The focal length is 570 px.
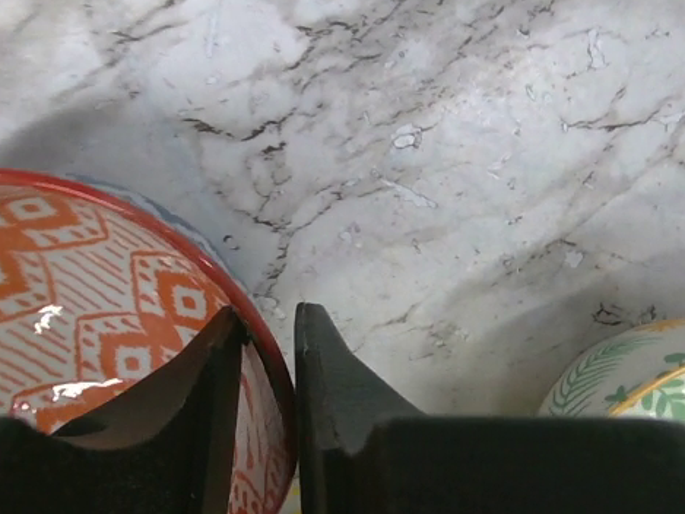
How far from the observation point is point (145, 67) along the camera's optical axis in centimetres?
14.7

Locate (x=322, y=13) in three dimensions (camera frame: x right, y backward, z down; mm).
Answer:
(-5, -150, -64)

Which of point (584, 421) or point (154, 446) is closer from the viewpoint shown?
point (584, 421)

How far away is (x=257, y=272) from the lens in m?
0.18

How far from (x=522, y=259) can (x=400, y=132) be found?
0.201ft

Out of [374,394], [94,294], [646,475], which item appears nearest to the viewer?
[646,475]

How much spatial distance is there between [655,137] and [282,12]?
0.395 feet

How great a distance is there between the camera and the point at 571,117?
17.5 centimetres

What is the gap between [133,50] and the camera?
0.476 feet

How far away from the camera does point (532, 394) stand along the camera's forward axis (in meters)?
0.22

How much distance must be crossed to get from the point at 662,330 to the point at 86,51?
7.09 inches

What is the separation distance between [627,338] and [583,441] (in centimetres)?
16.5

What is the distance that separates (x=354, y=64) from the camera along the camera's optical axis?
157mm

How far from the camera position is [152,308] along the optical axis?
0.17 m

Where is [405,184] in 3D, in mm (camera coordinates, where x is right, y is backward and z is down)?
(19, -175, -22)

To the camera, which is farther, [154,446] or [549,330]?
[549,330]

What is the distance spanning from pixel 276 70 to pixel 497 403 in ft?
0.47

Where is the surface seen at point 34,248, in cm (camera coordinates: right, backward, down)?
(-8.7, -15.4, -0.2)

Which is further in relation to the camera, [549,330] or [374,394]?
[549,330]

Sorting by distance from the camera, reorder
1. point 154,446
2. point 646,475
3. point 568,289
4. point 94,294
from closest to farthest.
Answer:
point 646,475 → point 154,446 → point 94,294 → point 568,289

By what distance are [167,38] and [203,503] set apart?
11.7cm

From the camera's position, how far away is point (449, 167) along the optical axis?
0.573 ft

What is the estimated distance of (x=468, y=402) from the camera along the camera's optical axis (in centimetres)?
21.5
